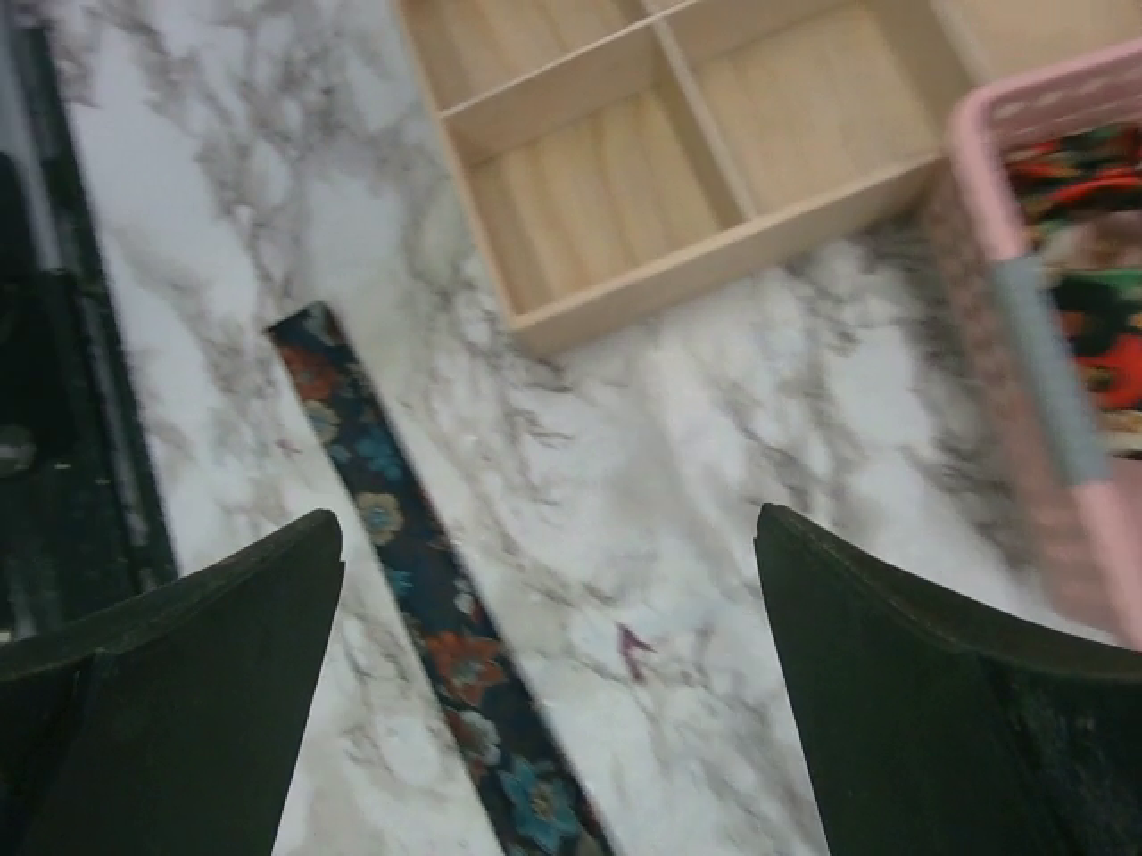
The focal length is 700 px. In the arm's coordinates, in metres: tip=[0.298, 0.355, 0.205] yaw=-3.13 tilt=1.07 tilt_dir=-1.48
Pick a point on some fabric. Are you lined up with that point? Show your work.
Fabric: pixel (537, 806)
Going straight down, the gripper lands at: (618, 550)
Offset right in the picture ≈ -0.036 m
Offset up in the picture ≈ -0.110 m
Picture right, in the arm's axes = (cos(yaw), sin(yaw)) = (cos(-3.13), sin(-3.13)) = (-1.000, -0.012)
Picture up, in the arm's axes = (-sin(yaw), cos(yaw)) = (0.012, -1.000)
Move = offset right · picture right + offset up · picture up = -0.036 · (-1.000, -0.012) + (-0.110) · (0.012, -1.000) = (0.035, 0.110) m
Target = tip + move = (0.298, 0.355) + (0.035, 0.110) = (0.333, 0.465) m
Length of the move = √(0.035² + 0.110²) = 0.115 m
Lined up (within 0.02 m)? 0.115 ≥ 0.02, so no
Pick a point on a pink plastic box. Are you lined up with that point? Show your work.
Pink plastic box: pixel (1080, 494)
Going straight down, the gripper lands at: (618, 550)
Offset right in the picture ≈ 0.158 m
Offset up in the picture ≈ 0.013 m
Picture right, in the arm's axes = (cos(yaw), sin(yaw)) = (cos(-3.13), sin(-3.13)) = (-1.000, -0.012)
Picture up, in the arm's axes = (-sin(yaw), cos(yaw)) = (0.012, -1.000)
Move = offset right · picture right + offset up · picture up = 0.158 · (-1.000, -0.012) + 0.013 · (0.012, -1.000) = (-0.158, -0.015) m
Target = tip + move = (0.298, 0.355) + (-0.158, -0.015) = (0.140, 0.340) m
Length of the move = √((-0.158)² + (-0.015)²) = 0.159 m
Lined up (within 0.02 m)? 0.159 ≥ 0.02, so no
